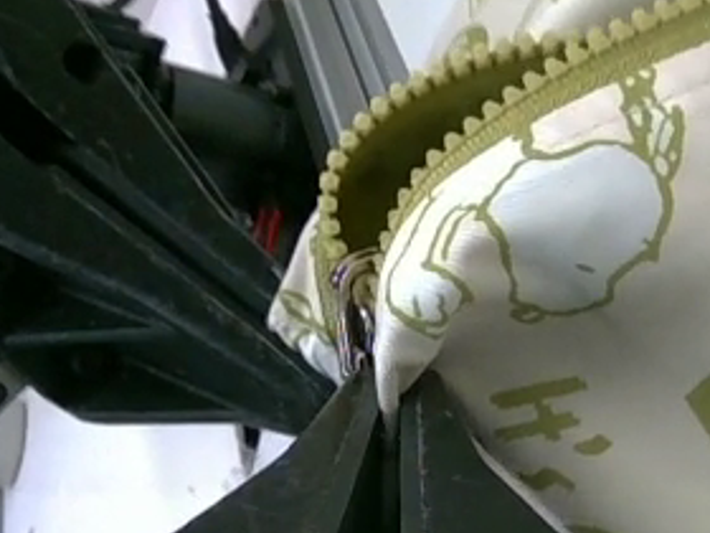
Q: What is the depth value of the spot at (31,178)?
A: It's roughly 17.6 centimeters from the lens.
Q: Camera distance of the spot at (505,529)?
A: About 8.5 centimeters from the camera.
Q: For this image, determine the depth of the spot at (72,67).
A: Estimated at 18.8 centimeters.
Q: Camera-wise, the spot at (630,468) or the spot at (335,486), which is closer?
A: The spot at (335,486) is closer to the camera.
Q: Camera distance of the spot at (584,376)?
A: About 14.3 centimeters.
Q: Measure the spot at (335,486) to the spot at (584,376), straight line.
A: Somewhere around 5.3 centimeters.
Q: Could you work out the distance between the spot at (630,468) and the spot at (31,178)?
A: That's roughly 11.1 centimeters.
